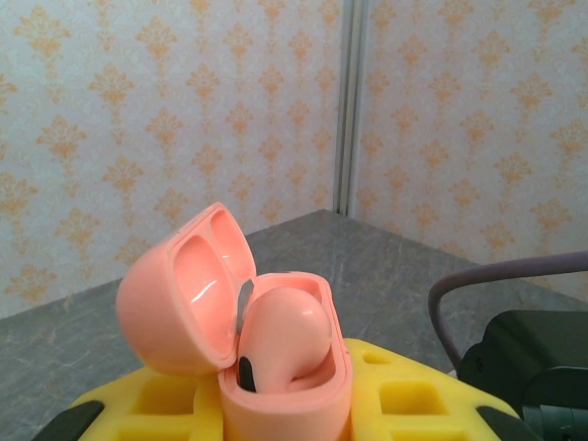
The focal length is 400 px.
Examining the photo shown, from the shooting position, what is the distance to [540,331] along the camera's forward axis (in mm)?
154

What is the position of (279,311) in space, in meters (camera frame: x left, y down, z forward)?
(0.002, 0.014, 0.061)

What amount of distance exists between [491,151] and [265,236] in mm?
428

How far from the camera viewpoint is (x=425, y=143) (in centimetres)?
76.7

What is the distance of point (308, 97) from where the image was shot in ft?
2.576

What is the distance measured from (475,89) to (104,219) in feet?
2.083

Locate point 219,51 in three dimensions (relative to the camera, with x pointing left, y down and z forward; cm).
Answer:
(11.9, -26.8, 62.0)

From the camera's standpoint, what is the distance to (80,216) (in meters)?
0.543

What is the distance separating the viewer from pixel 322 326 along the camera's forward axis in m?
0.063

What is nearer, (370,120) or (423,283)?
(423,283)

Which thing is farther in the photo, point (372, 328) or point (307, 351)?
point (372, 328)

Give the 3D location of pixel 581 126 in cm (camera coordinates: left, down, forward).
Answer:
(-42.2, -13.8, 58.8)

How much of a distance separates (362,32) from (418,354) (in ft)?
2.028

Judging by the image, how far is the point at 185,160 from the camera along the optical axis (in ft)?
2.083

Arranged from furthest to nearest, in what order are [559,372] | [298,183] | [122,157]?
[298,183], [122,157], [559,372]

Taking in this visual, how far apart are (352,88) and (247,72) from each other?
256 millimetres

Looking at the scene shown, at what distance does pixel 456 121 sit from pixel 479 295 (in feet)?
1.029

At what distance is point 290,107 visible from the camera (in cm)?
76.2

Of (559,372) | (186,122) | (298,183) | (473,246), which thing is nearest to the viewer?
(559,372)

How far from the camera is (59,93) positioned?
18.96 inches

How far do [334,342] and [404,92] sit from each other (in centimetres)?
78.0

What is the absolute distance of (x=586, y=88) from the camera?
0.573 metres

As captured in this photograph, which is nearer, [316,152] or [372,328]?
[372,328]
